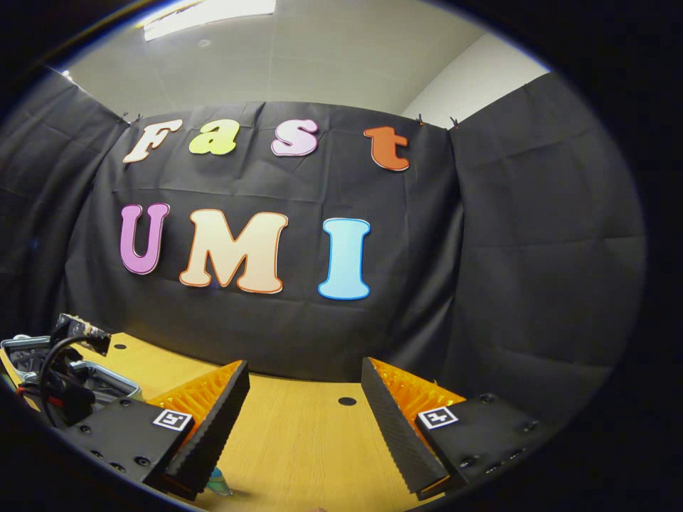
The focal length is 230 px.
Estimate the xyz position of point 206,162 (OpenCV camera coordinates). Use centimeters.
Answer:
(-55.6, -46.5, 77.5)

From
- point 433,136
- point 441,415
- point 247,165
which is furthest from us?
point 433,136

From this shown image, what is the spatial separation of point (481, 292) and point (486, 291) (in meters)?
0.024

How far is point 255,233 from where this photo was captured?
0.760 meters

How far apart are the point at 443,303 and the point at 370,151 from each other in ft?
2.573

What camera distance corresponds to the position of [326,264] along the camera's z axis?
2.588 feet

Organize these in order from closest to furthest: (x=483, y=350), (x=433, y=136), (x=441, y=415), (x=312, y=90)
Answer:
(x=441, y=415)
(x=483, y=350)
(x=433, y=136)
(x=312, y=90)

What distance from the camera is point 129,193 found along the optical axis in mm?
648

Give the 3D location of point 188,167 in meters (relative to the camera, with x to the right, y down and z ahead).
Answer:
(-0.631, -0.442, 0.746)

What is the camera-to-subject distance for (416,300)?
834 mm

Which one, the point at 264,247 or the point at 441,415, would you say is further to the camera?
the point at 264,247

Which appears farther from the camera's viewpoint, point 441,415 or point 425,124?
point 425,124

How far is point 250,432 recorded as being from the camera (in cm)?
35.5

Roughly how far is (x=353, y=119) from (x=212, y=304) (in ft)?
3.604

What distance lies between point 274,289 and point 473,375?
83.3 centimetres

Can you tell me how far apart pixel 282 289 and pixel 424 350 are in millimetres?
632

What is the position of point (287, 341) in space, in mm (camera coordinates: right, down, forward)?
(-176, 333, 713)

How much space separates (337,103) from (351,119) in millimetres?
1699

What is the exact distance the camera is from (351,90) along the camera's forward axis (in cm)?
183.9

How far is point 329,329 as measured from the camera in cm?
74.6

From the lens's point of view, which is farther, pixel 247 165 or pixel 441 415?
pixel 247 165

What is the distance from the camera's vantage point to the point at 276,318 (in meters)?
0.721

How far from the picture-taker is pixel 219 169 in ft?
2.567
